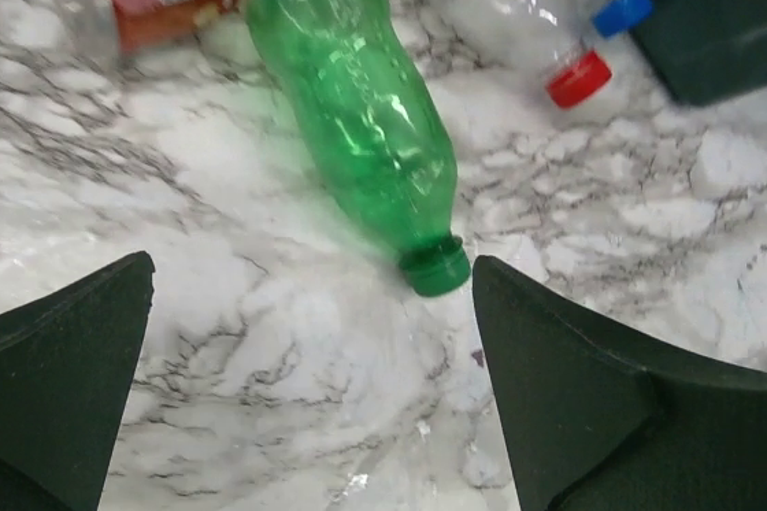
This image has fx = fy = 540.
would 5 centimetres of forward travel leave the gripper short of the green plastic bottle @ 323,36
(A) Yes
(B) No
A
